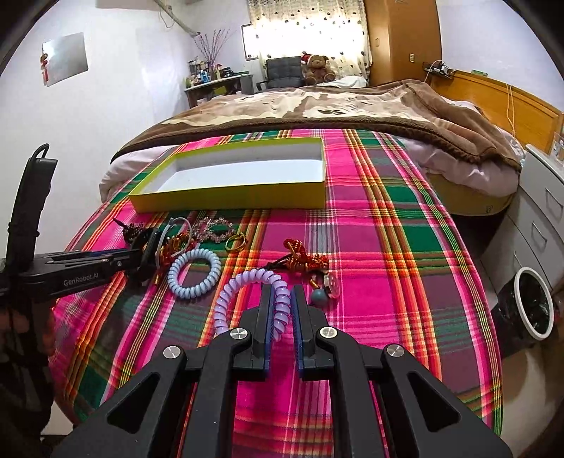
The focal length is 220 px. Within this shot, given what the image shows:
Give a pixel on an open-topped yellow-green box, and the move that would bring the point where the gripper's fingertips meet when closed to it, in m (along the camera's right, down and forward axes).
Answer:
(229, 200), offset (-0.059, -0.077, 0.114)

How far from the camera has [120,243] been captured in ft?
0.781

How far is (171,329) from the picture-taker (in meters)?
0.147

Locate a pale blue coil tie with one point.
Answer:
[194, 275]

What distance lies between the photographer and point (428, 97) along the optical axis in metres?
0.892

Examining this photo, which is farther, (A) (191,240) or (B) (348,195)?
(B) (348,195)

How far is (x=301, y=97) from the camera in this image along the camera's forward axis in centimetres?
117.4

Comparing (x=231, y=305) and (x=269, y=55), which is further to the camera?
(x=269, y=55)

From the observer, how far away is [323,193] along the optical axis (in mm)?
219

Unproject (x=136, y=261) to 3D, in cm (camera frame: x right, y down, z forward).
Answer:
(-13.5, 2.4, 17.0)

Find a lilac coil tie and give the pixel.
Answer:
(239, 282)

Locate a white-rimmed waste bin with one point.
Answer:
(532, 306)

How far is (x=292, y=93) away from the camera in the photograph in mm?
1334

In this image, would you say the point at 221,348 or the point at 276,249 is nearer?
the point at 221,348

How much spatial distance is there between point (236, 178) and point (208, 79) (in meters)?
2.638

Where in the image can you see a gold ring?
[236, 242]

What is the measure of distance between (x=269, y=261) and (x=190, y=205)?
0.138 m

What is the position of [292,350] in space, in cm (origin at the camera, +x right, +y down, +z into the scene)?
(0.8, 7.5, 13.0)

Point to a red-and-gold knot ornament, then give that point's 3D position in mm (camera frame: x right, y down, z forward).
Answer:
(302, 257), at (18, 16, 170)

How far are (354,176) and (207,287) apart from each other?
0.761ft

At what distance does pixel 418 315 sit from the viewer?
0.132 metres

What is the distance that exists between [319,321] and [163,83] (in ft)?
8.296

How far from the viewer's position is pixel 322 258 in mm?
172
